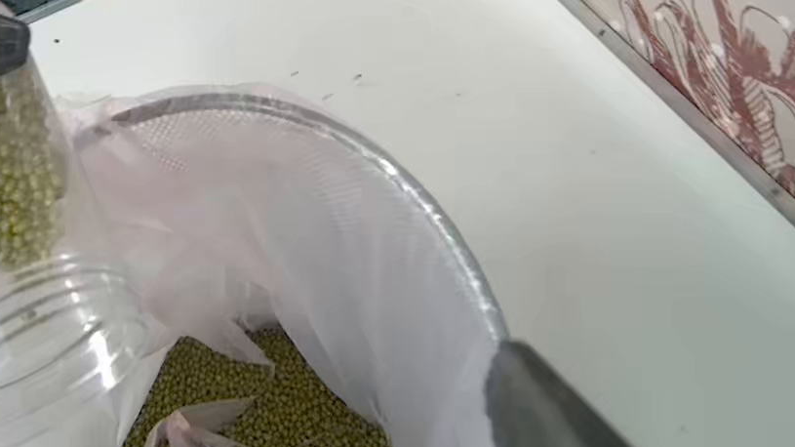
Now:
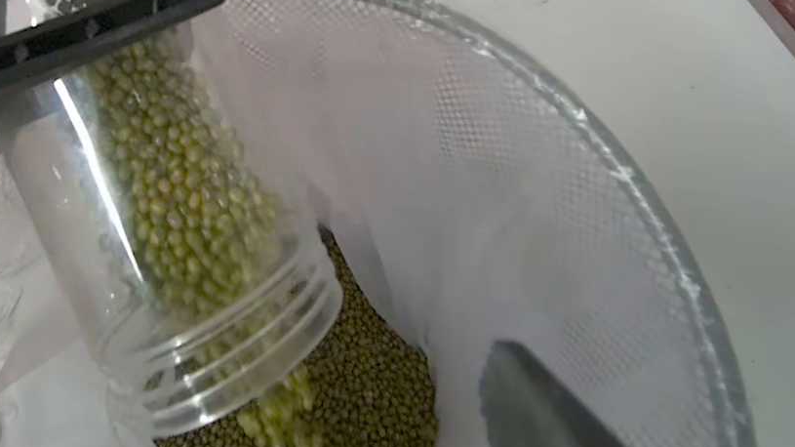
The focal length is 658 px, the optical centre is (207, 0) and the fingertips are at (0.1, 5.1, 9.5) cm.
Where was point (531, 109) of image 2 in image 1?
[365, 173]
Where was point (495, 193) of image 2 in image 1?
[366, 250]
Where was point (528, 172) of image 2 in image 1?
[375, 224]
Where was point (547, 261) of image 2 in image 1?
[412, 296]
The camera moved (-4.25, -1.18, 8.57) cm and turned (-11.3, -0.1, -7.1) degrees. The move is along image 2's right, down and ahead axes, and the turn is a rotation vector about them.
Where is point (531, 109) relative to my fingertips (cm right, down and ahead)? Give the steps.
Same point in image 1: (365, 173)
Lens distortion: small
With the camera's turn undone = (365, 173) rotated by (11.3, 0.1, 7.1) degrees = (347, 57)
Shift in x = 347 - 531 = -184 px
Pixels from centre = 347 - 207 = 140 px
Depth = (focal length · move right - pixels from centre · move ahead) / shift = (658 · (-4.25) - 140 · 8.57) / (-184) = (-2796.5 - 1199.8) / (-184) = -3996.3 / (-184) = 21.7 cm
Right of the camera ≈ 10.7 cm
Down from the camera ≈ 3.4 cm
From the fingertips = (right, down, depth) - fingertips = (10.7, 3.4, 21.7) - (0.1, 5.1, 9.5) = (10.6, -1.7, 12.2) cm
Between the fingers? no
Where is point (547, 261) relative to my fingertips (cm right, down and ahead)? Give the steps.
Same point in image 1: (412, 296)
Lens distortion: small
With the camera's turn undone = (412, 296) rotated by (11.3, 0.1, 7.1) degrees = (371, 172)
Shift in x = 371 - 547 = -176 px
Pixels from centre = 371 - 207 = 164 px
Depth = (focal length · move right - pixels from centre · move ahead) / shift = (658 · (-4.25) - 164 · 8.57) / (-176) = (-2796.5 - 1405.48) / (-176) = -4201.98 / (-176) = 23.9 cm
Right of the camera ≈ 12.4 cm
Down from the camera ≈ 8.8 cm
From the fingertips = (right, down, depth) - fingertips = (12.4, 8.8, 23.9) - (0.1, 5.1, 9.5) = (12.3, 3.7, 14.4) cm
Between the fingers? no
